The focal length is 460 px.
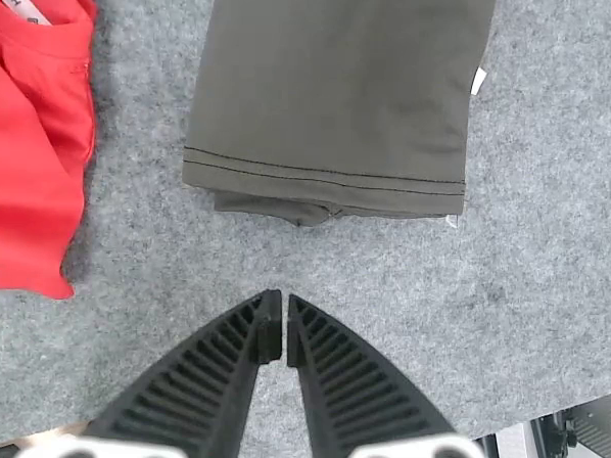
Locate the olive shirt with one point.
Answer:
(335, 85)

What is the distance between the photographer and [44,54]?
21.7 centimetres

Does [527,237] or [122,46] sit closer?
[122,46]

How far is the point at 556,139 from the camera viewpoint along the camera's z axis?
0.31m

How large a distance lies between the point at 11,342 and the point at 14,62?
5.85 inches

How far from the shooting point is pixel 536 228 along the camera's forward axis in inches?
12.35

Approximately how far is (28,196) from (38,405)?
119 mm

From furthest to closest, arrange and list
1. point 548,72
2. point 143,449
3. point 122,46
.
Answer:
1. point 548,72
2. point 122,46
3. point 143,449

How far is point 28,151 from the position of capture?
0.756ft

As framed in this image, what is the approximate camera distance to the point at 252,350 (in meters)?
0.11

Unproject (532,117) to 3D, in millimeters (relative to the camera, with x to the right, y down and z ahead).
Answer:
(150, -74, 301)

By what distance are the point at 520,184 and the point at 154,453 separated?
29.5 cm

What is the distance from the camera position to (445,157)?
10.02 inches

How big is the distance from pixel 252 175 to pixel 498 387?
0.757 feet

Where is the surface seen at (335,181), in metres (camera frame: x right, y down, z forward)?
(0.017, -0.026, 0.254)

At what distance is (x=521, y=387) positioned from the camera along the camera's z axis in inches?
12.93

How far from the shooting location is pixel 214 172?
0.788 feet

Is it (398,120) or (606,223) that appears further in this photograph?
(606,223)
